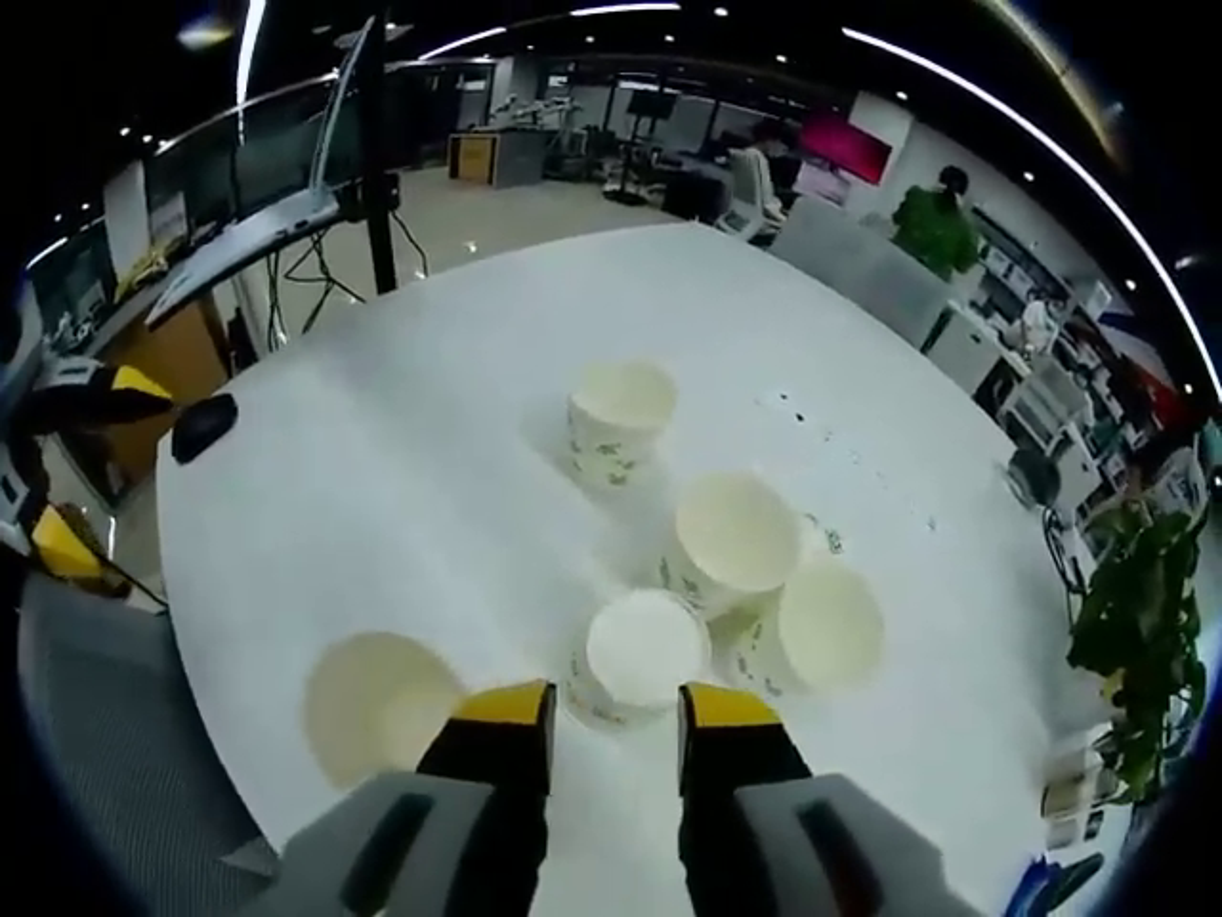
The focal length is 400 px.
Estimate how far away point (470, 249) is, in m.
2.087
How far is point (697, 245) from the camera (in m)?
0.745
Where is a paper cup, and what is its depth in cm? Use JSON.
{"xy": [621, 405], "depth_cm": 24.0}
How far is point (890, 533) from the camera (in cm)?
33.0
